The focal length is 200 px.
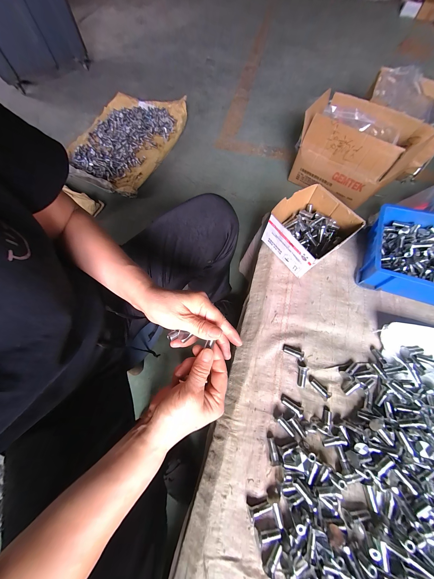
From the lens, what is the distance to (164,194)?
94.7 cm

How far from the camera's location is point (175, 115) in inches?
45.83

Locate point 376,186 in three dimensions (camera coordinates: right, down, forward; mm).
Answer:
(648, -420, 794)

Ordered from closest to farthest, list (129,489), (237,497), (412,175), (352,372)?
(129,489) < (237,497) < (352,372) < (412,175)

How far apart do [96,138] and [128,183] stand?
1.443ft

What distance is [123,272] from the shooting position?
254 mm

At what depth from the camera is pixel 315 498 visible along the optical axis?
282 mm

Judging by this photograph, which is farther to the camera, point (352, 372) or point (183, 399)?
point (352, 372)

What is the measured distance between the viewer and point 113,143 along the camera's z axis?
3.542 feet

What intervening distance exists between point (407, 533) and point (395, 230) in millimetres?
510

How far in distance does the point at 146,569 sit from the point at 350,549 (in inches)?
10.71

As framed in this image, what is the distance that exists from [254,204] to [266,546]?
100.6 cm

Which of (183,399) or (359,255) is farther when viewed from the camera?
(359,255)

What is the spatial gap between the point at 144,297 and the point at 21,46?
2003 millimetres

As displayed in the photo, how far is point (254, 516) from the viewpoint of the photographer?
0.919ft

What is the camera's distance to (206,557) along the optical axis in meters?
0.273

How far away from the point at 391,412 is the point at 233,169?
1.131 m

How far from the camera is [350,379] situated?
13.82 inches

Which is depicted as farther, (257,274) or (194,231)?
(257,274)

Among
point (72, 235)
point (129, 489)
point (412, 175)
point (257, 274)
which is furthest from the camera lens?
point (412, 175)

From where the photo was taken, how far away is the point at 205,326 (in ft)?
0.779

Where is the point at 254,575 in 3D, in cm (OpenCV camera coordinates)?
(5.2, 38.8, 26.6)

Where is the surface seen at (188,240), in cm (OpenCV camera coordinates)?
(-5.4, -9.4, 37.3)
